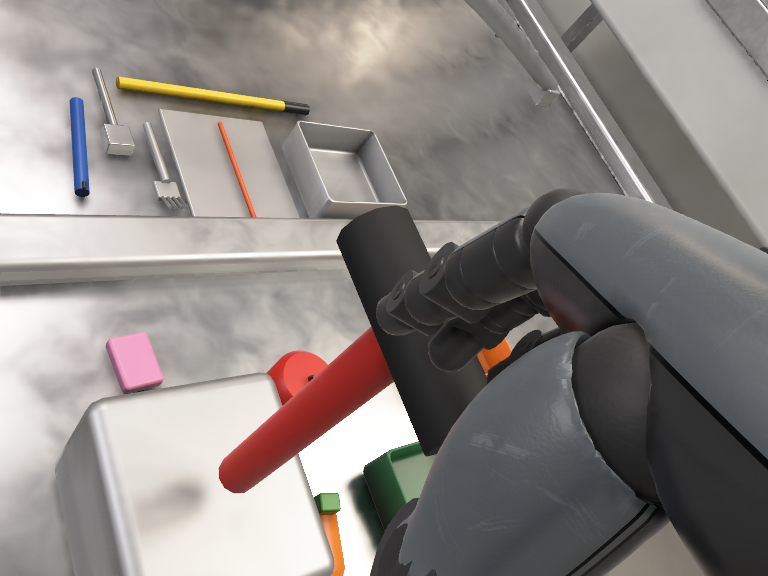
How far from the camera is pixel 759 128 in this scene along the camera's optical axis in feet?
5.47

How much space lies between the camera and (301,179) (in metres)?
0.80

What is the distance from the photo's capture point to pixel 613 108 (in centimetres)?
277.1

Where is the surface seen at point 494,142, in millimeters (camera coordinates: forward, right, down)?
(1173, 206, -271)

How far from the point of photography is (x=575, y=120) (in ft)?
4.75

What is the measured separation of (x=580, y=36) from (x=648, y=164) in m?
0.60

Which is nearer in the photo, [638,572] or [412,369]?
[412,369]

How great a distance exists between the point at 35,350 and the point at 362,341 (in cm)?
38.1

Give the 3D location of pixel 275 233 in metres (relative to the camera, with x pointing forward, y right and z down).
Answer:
(0.707, -0.122, -0.061)

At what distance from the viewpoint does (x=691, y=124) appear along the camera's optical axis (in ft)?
5.90

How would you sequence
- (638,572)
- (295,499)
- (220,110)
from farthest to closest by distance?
1. (638,572)
2. (220,110)
3. (295,499)

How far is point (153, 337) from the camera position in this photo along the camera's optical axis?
1.947 feet

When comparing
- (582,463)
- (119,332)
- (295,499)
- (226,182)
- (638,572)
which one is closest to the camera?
(582,463)

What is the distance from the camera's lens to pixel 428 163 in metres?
1.01

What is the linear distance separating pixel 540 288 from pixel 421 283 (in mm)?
66

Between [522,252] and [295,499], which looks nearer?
[522,252]

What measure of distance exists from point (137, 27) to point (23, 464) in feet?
1.87

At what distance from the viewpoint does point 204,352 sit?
61.5 centimetres

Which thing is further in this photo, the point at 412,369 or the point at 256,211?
the point at 256,211

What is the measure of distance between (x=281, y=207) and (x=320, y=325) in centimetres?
16.0

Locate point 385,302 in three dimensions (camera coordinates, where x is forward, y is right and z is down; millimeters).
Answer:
(208, 1, 5)

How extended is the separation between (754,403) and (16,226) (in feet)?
1.97

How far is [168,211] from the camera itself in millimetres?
679
